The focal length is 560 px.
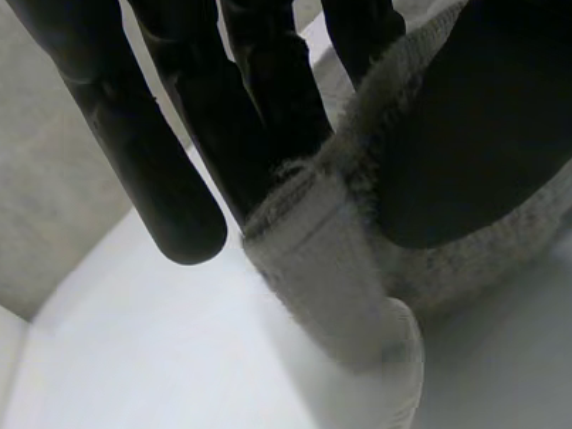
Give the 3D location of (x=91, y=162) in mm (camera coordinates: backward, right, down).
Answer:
(-640, -213, -56)

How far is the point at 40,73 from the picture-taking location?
0.605 metres

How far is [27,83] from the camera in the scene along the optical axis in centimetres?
60.4

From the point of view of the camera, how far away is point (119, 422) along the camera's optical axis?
29.6 centimetres

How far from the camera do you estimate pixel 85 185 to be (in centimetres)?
64.5

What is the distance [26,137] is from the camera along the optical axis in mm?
616

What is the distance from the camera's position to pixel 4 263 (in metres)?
0.644

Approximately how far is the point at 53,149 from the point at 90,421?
37.9 cm

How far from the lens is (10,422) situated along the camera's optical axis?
1.456 ft

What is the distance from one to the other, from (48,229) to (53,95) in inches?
5.74

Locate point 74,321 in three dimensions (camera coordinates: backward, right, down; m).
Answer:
(-0.506, -0.186, 0.096)

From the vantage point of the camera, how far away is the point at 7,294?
0.651 metres

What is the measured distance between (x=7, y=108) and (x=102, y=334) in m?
0.309
